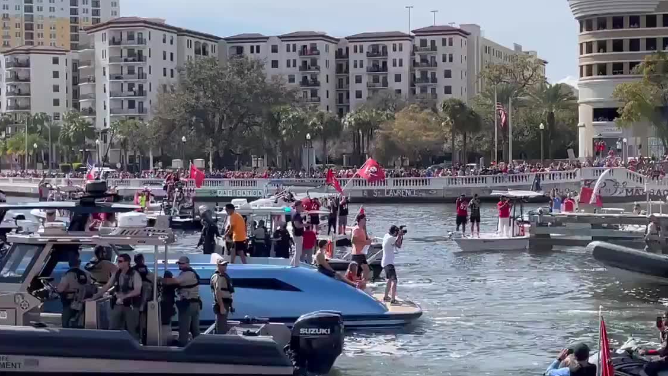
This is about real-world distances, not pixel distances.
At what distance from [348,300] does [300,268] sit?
43.7 inches

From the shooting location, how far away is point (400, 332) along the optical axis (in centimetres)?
2184

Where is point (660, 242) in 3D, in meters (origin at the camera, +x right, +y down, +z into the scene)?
(9.72, 1.61, 32.99)

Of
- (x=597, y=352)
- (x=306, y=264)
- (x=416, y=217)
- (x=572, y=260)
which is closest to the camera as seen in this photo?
(x=597, y=352)

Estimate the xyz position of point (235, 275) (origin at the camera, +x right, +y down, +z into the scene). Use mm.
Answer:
(-1854, 1648, 20984)

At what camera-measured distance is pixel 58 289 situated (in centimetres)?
1679

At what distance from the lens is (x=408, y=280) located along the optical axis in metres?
32.0

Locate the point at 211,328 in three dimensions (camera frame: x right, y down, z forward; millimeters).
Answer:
(-1969, 2260, 17878)

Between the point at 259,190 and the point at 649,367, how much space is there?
6499 cm

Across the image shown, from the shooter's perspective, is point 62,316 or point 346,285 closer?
point 62,316

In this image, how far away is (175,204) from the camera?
2029 inches

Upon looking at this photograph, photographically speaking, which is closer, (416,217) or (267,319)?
(267,319)

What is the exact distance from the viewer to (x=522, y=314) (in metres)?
25.2

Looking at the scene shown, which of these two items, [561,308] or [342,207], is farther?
[342,207]

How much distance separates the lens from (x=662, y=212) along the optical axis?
39.0 meters

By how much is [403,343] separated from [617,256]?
1065 cm

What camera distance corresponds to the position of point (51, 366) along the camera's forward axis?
16516mm

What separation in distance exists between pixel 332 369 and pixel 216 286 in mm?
2426

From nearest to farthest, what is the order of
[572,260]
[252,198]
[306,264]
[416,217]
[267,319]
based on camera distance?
[267,319]
[306,264]
[572,260]
[416,217]
[252,198]

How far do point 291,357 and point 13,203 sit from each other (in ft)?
25.4

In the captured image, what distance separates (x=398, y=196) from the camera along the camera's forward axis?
3057 inches

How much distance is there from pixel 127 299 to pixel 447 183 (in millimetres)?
61633

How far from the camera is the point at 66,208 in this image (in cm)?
1958
